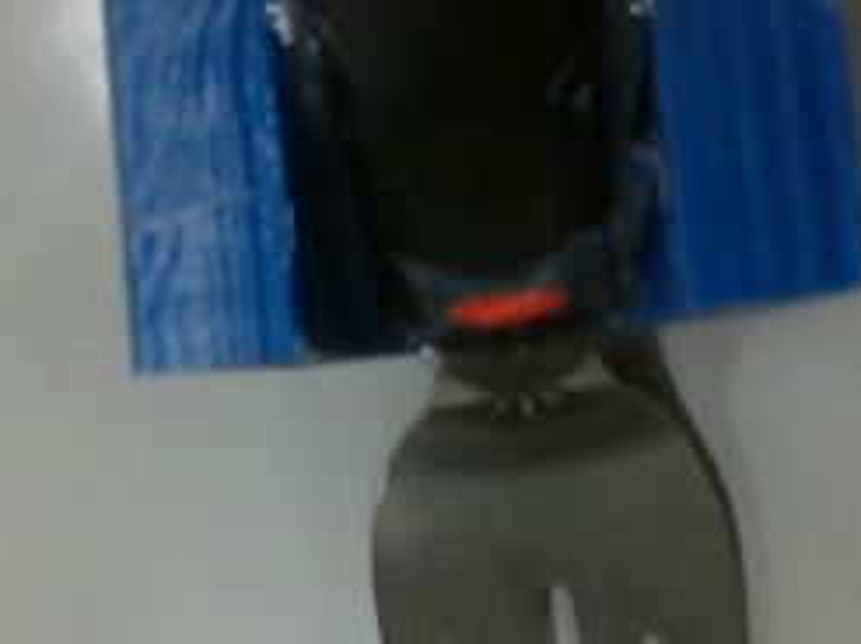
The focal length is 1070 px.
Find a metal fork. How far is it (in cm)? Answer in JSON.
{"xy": [540, 477], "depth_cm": 12.3}
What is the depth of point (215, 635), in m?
0.133
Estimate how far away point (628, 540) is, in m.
0.125
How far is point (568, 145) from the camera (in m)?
0.076
